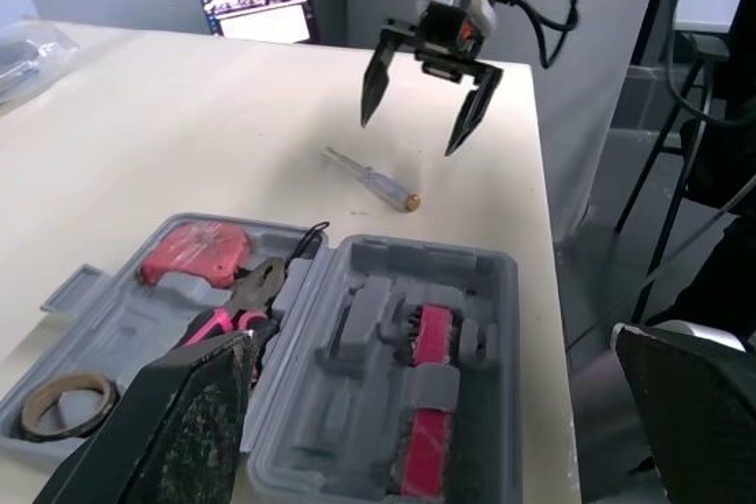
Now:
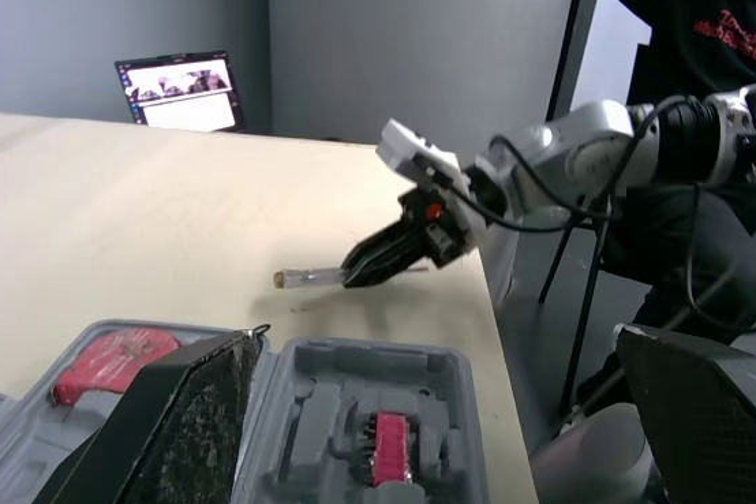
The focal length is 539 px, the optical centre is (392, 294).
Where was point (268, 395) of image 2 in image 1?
[324, 284]
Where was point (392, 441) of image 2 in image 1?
[435, 330]
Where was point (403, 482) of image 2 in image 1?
[441, 364]
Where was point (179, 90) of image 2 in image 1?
[254, 2]
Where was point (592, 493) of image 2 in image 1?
[635, 405]
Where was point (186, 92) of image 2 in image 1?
[261, 3]
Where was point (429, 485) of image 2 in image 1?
[465, 370]
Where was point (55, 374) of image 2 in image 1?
[141, 257]
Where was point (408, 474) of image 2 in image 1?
[447, 358]
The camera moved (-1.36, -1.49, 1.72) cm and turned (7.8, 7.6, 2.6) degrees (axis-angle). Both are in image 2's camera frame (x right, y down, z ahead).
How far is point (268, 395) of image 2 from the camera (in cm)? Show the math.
In image 1: (324, 284)
Lens distortion: small
Corrected for the turn = (324, 284) rotated by (-7.8, -7.6, -2.6) degrees = (250, 363)
Shift in y = 363 - 395 = -32 px
Pixels from centre = 363 - 294 = 69 px
Depth = (focal length · move down - pixels from centre · move ahead) / shift = (539 · (-1.49) - 69 · 1.72) / (-32) = (-803.11 - 118.68) / (-32) = -921.79 / (-32) = 28.8 cm
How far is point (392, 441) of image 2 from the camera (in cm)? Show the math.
In image 1: (435, 330)
Lens distortion: small
Corrected for the turn = (435, 330) rotated by (-7.8, -7.6, -2.6) degrees = (367, 404)
Shift in y = 404 - 441 = -37 px
Pixels from centre = 404 - 294 = 110 px
Depth = (focal length · move down - pixels from centre · move ahead) / shift = (539 · (-1.49) - 110 · 1.72) / (-37) = (-803.11 - 189.2) / (-37) = -992.31 / (-37) = 26.8 cm
